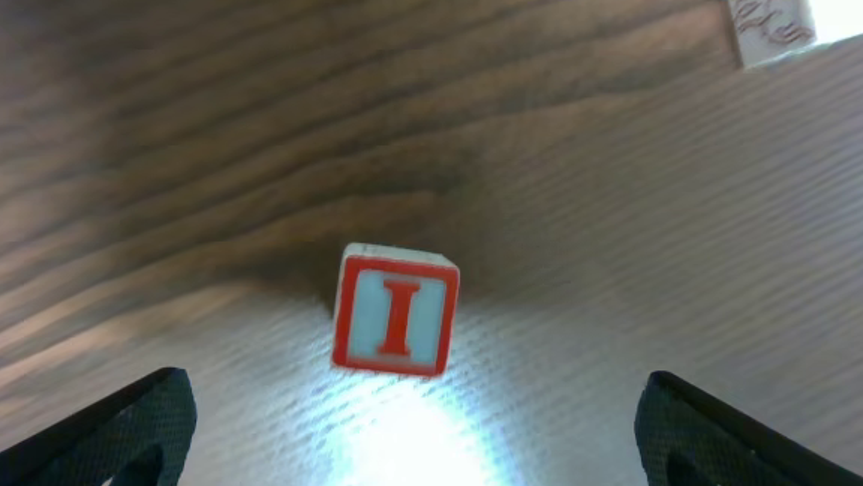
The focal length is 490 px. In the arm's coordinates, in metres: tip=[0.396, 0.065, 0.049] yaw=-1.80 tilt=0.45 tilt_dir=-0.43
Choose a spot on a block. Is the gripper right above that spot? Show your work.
Block: at (399, 282)
Where the gripper would land: (396, 354)
Offset right in the picture ~ 0.001 m
Offset up in the picture ~ 0.019 m
Picture right, in the arm's axes = (cos(yaw), sin(yaw)) = (cos(-1.80), sin(-1.80)) = (-0.227, -0.974)
Picture up, in the arm's axes = (-sin(yaw), cos(yaw)) = (0.974, -0.227)
Move = offset right * picture right + offset up * picture up = 0.001 * (-0.227, -0.974) + 0.019 * (0.974, -0.227) = (0.018, -0.005) m
Target = tip + move = (0.396, 0.065) + (0.018, -0.005) = (0.414, 0.060) m
Length of the move = sqrt(0.018**2 + (-0.005)**2) = 0.019 m
Lined up (within 0.02 m)? 0.019 < 0.02, so yes
